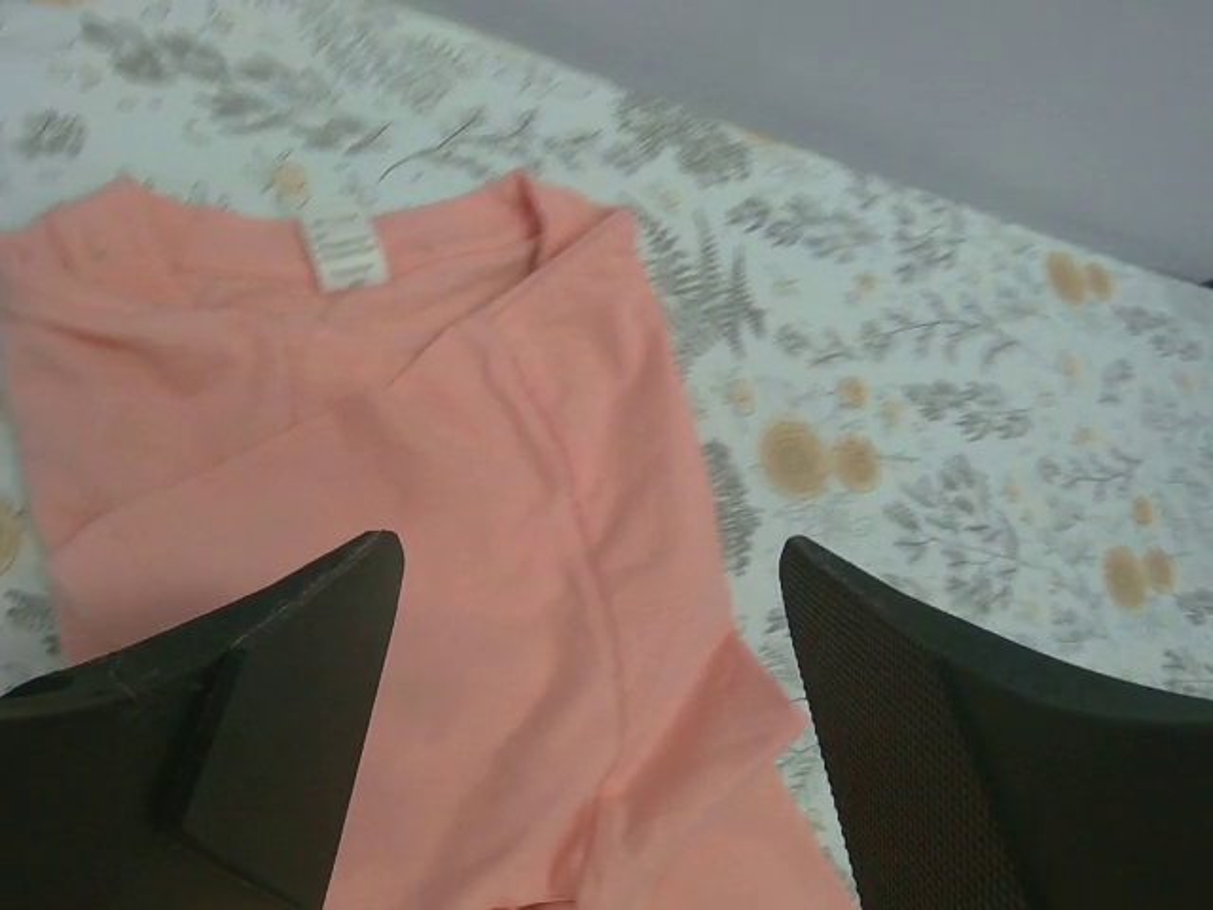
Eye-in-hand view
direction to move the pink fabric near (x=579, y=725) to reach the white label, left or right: left
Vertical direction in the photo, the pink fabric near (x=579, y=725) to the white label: up.
